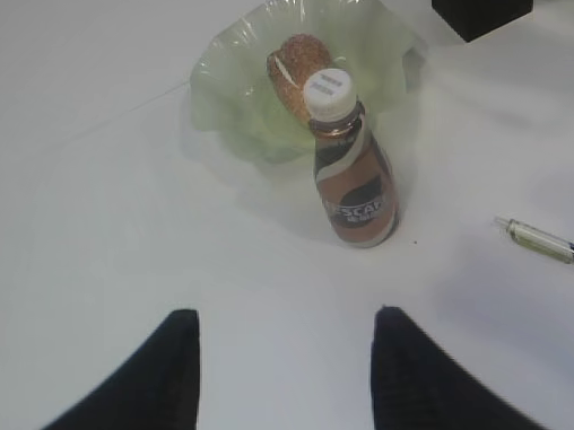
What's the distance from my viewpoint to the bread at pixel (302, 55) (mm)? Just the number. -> 512
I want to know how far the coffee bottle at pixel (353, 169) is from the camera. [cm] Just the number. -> 38.0
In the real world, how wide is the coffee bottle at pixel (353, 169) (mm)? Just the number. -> 47
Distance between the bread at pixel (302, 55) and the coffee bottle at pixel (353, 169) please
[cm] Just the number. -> 17.6
